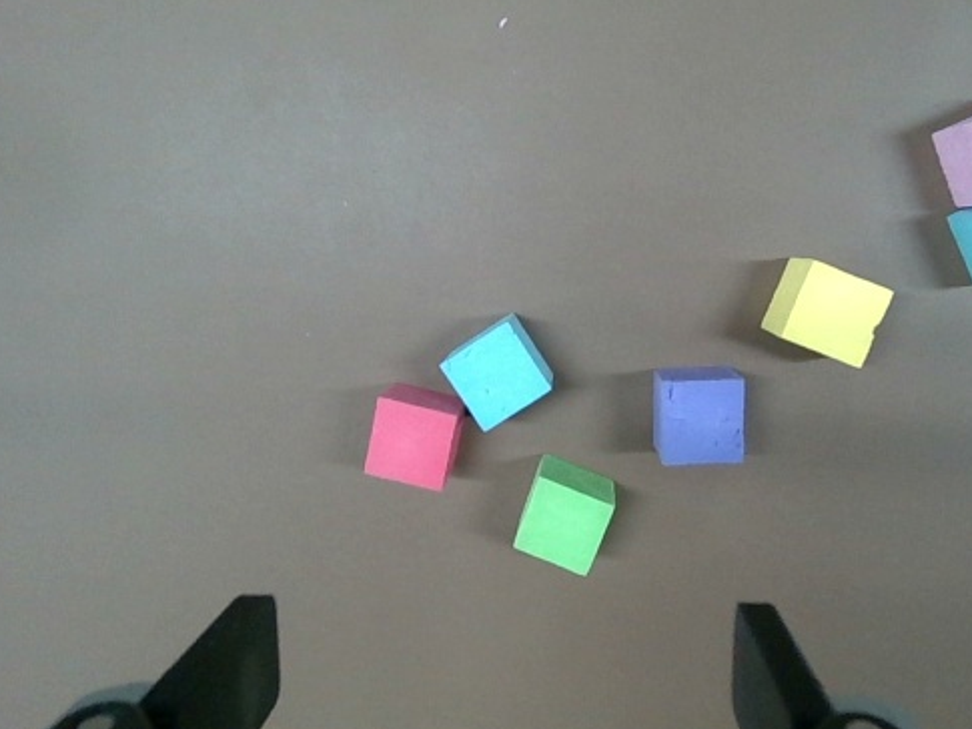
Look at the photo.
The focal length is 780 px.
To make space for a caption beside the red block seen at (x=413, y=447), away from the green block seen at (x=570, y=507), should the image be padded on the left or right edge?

left

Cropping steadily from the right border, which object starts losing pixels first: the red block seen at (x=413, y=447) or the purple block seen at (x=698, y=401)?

the purple block

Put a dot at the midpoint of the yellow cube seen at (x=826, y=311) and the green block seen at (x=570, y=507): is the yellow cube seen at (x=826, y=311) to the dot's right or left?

right

